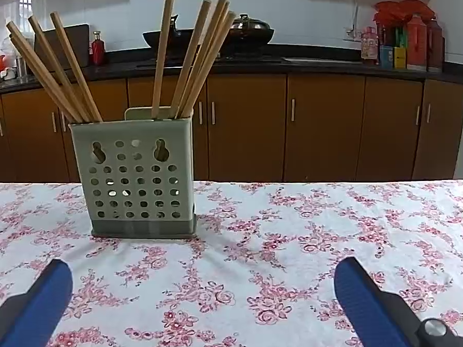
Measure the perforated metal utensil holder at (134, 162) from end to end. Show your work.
True span ≈ 15.3 cm
Opposite edges: (130, 109), (136, 237)
Span in pixels = √((136 - 130)² + (237 - 109)²) = 128 px
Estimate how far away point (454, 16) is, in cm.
132.0
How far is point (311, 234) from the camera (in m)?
0.36
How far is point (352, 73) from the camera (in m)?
1.37
